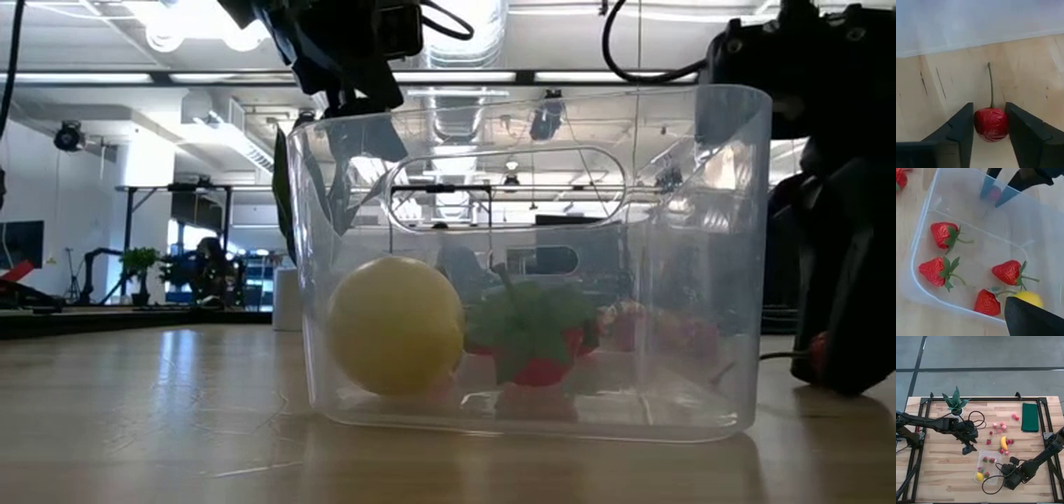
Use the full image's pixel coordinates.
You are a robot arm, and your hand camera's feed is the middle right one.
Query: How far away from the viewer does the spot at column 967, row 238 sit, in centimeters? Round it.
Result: Around 31 centimeters
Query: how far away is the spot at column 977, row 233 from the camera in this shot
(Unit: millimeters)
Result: Around 325 millimeters
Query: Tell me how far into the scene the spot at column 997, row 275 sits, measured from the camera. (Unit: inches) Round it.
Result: Around 12 inches
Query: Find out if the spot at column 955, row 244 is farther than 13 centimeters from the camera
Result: Yes
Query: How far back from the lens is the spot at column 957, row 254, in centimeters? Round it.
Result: Around 30 centimeters
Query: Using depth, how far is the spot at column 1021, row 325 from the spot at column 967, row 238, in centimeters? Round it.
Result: Around 23 centimeters
